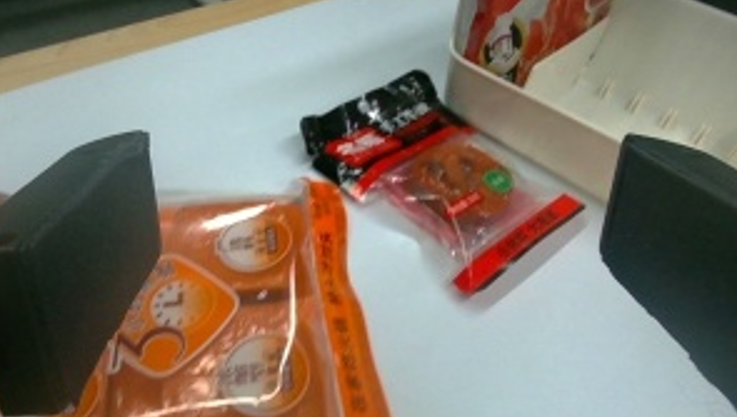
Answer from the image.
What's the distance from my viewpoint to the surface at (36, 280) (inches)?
2.5
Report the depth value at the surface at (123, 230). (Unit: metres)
0.082
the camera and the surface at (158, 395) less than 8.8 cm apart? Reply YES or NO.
NO
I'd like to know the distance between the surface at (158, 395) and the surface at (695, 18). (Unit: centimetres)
41.2
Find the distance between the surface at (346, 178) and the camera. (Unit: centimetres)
32.5
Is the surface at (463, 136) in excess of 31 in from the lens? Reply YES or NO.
NO
